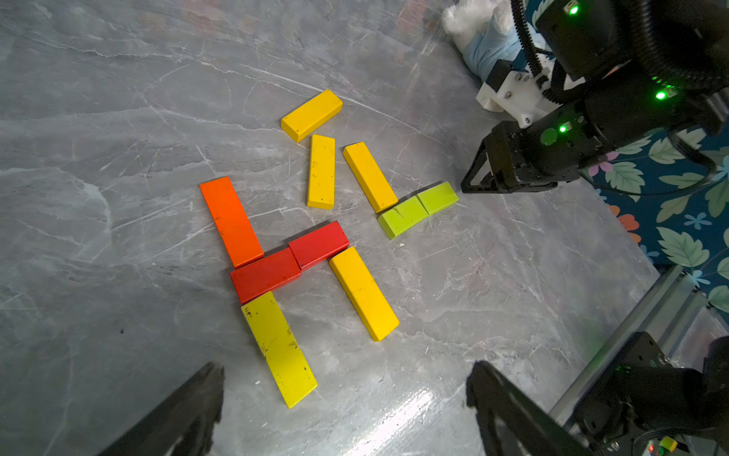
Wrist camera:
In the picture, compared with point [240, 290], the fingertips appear lower.
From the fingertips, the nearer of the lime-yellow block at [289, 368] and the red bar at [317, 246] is the lime-yellow block.
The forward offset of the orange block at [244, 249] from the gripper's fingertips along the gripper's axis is 14.8 centimetres.
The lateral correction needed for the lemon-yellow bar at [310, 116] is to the left.
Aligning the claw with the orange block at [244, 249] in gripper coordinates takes 10.3 centimetres left and 3.8 centimetres down.
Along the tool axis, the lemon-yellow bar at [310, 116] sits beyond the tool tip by 29.5 centimetres.
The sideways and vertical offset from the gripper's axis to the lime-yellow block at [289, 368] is 5.4 centimetres left and 11.1 centimetres down.
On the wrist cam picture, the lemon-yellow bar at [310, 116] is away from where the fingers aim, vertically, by 6.1 centimetres up.
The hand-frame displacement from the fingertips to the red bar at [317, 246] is 3.7 centimetres left, 4.7 centimetres down and 16.9 centimetres forward.
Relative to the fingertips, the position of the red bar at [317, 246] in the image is higher.
